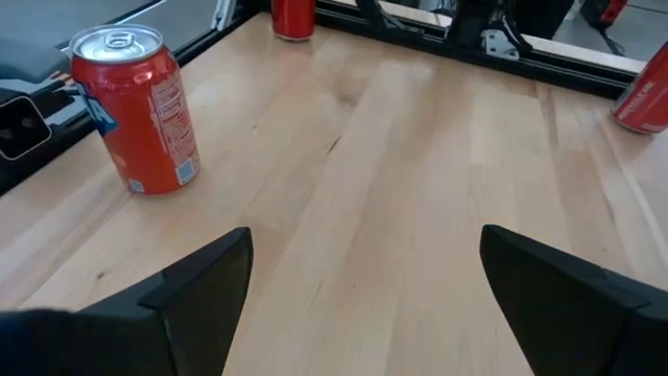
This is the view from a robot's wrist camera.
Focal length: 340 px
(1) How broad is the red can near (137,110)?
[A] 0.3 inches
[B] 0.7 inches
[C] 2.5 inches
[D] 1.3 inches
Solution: [C]
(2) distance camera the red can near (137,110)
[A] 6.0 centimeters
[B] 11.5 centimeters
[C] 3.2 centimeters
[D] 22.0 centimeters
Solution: [D]
